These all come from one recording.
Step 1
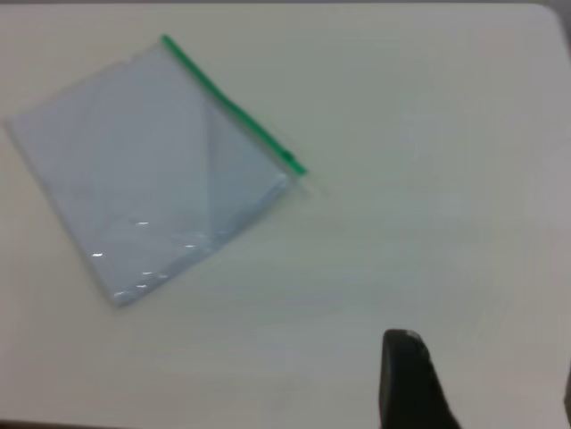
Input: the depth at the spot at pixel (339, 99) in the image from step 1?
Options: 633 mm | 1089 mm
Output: 633 mm
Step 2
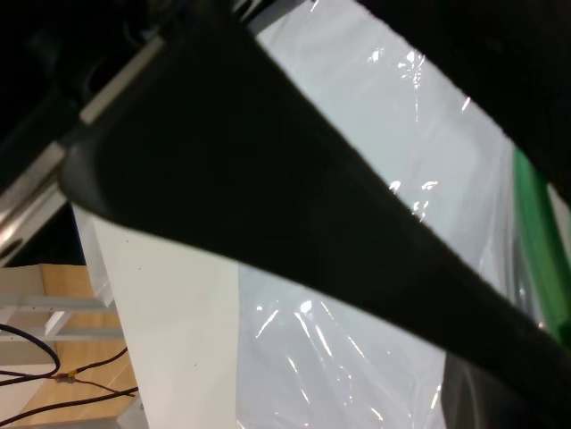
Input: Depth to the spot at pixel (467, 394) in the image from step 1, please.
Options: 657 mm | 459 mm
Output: 459 mm
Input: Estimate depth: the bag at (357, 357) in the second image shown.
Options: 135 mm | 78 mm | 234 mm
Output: 234 mm
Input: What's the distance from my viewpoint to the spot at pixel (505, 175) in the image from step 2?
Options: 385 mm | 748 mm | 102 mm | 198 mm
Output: 198 mm
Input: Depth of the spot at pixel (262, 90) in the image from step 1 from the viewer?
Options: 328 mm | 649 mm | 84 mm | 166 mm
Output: 649 mm
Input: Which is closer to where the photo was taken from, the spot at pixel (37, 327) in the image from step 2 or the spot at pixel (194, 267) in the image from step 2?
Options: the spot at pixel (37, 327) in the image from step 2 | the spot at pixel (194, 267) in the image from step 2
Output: the spot at pixel (194, 267) in the image from step 2
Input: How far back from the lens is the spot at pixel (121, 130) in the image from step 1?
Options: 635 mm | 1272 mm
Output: 635 mm
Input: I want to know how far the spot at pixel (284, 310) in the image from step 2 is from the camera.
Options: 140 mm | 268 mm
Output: 268 mm
